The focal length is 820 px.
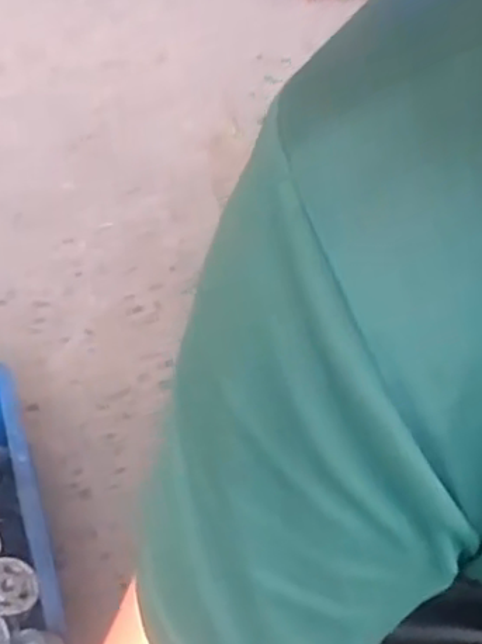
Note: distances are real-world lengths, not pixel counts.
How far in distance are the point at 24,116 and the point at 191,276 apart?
1.657ft

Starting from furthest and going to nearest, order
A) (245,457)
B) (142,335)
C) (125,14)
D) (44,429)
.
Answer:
(125,14)
(142,335)
(44,429)
(245,457)

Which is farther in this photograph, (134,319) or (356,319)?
(134,319)

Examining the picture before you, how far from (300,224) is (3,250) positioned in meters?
1.037

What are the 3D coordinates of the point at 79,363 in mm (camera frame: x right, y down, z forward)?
(-206, 53, 1038)

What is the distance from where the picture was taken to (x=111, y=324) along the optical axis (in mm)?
1084

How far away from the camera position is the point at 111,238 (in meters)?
1.185

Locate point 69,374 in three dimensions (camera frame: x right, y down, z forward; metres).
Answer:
(-0.216, 0.066, 1.023)

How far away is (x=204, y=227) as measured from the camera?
47.37 inches

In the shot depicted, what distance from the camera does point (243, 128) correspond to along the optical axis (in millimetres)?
1332

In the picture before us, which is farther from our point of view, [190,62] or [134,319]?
[190,62]

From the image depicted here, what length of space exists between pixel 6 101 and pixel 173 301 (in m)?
0.585

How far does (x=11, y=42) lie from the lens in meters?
1.528

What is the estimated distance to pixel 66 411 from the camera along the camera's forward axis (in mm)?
984

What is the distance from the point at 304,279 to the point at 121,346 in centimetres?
87.4

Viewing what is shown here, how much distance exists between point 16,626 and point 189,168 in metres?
0.809

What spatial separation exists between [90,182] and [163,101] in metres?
0.246

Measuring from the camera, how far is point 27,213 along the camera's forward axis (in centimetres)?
124.7

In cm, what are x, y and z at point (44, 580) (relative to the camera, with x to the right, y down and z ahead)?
(-16.8, 22.1, 69.2)

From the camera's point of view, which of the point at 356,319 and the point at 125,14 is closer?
the point at 356,319

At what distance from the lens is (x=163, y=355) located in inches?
41.61

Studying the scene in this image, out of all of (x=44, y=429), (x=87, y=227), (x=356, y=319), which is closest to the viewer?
(x=356, y=319)

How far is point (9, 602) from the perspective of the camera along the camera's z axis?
2.177ft
